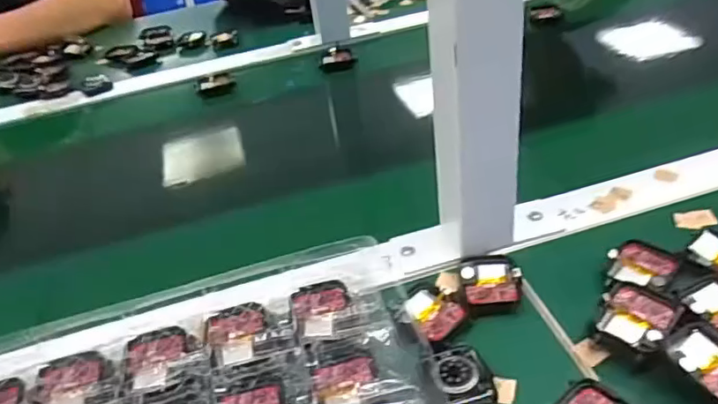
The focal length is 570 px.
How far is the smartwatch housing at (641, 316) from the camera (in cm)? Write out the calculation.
Edge pixels: (602, 295), (674, 327)
Physical size ≈ 4.5 cm
Size in the image = √((674 - 602)² + (327 - 295)²) = 79 px
Distance = focal length × physical size / size in the image = 570 × 4.5 / 79 = 32.5 cm
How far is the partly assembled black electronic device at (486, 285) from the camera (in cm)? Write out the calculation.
Edge pixels: (460, 283), (522, 283)
Physical size ≈ 4.0 cm
Size in the image = 522 - 460 = 62 px
Distance = focal length × physical size / size in the image = 570 × 4.0 / 62 = 36.8 cm
